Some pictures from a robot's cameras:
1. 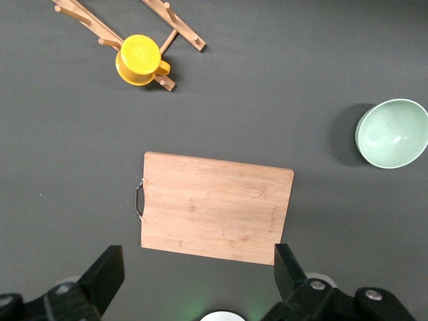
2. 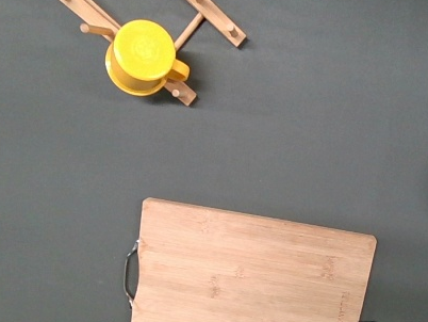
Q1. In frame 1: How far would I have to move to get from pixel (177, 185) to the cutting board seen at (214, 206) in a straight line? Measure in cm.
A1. The real-world distance between pixel (177, 185) and the cutting board seen at (214, 206) is approximately 9.9 cm.

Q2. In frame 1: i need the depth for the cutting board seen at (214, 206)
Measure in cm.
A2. The z-distance from the camera to the cutting board seen at (214, 206) is 59.6 cm.

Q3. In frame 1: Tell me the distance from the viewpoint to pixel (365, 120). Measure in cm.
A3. Pixel (365, 120) appears at a camera distance of 49.7 cm.

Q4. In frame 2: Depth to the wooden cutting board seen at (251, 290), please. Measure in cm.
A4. Measured from the camera, the wooden cutting board seen at (251, 290) is 58.2 cm away.

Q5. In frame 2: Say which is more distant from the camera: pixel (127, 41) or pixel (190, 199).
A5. Between pixel (127, 41) and pixel (190, 199), the object deeper in the scene is pixel (190, 199).

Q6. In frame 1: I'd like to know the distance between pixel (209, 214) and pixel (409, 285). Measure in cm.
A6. Measured point to point, pixel (209, 214) and pixel (409, 285) are 51.6 cm apart.

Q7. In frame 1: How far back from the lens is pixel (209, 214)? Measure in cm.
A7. The estimated depth of pixel (209, 214) from the camera is 60.1 cm.

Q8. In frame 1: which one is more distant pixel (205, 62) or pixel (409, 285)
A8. For pixel (205, 62) versus pixel (409, 285), the deeper object is pixel (409, 285).

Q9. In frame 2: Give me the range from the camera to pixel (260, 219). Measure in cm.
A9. Relative to the camera, pixel (260, 219) sits at a depth of 57.1 cm.

